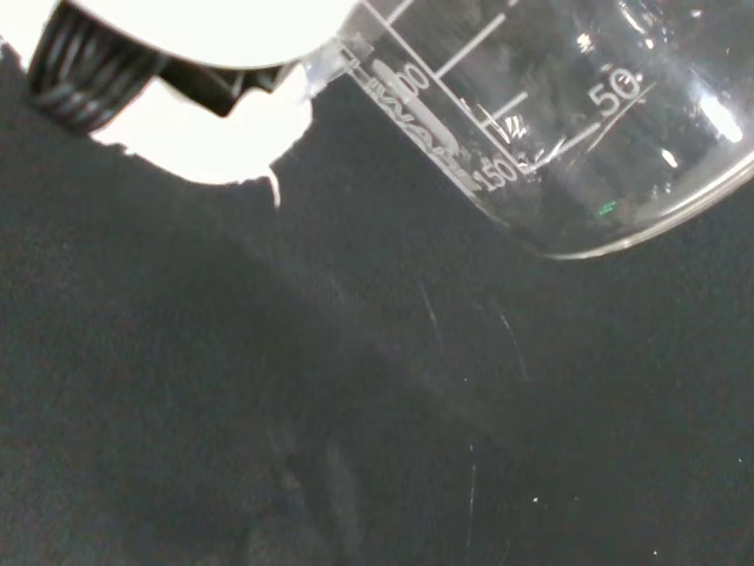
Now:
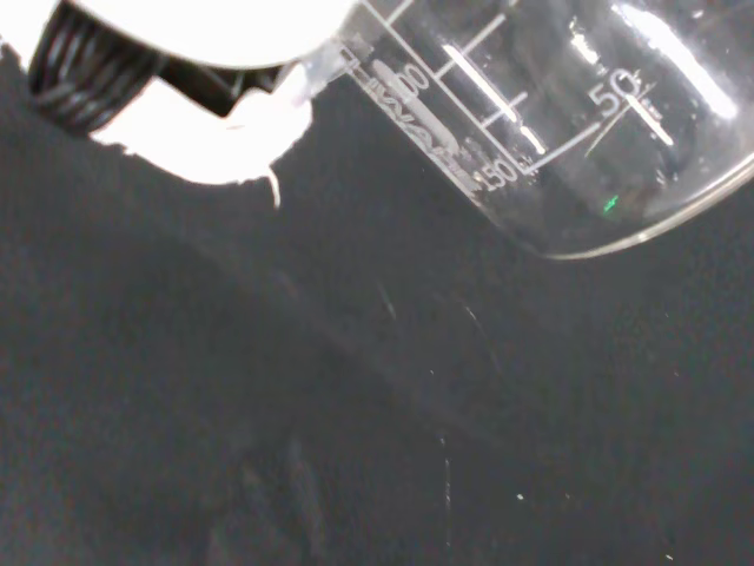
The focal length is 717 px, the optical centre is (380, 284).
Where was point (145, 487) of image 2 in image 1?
[187, 491]
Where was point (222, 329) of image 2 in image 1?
[269, 329]
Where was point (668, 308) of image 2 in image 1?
[682, 318]
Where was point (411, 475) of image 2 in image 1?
[441, 479]
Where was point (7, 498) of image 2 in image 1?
[46, 503]
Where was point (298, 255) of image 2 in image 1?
[347, 253]
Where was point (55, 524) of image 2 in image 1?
[95, 529]
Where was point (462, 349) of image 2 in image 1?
[496, 355]
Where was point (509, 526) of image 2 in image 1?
[525, 527]
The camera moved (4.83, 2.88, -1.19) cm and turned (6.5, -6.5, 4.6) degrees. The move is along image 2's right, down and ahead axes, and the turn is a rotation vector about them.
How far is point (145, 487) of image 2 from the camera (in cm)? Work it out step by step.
In image 1: (187, 491)
Lens distortion: small
Corrected for the turn = (187, 491) rotated by (-6.5, 6.5, -4.6) degrees = (287, 589)
Shift in x = 287 - 145 = 142 px
Pixels from centre = 287 - 380 = -93 px
Depth = (focal length * move right - pixels from centre * move ahead) / shift = (717 * 4.83 - (-93) * (-1.19)) / 142 = (3463.11 - 110.67) / 142 = 3352.44 / 142 = 23.6 cm
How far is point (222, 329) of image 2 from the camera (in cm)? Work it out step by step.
In image 1: (269, 329)
Lens distortion: small
Corrected for the turn = (269, 329) rotated by (-6.5, 6.5, -4.6) degrees = (357, 416)
Shift in x = 357 - 222 = 135 px
Pixels from centre = 357 - 380 = -23 px
Depth = (focal length * move right - pixels from centre * move ahead) / shift = (717 * 4.83 - (-23) * (-1.19)) / 135 = (3463.11 - 27.37) / 135 = 3435.74 / 135 = 25.4 cm
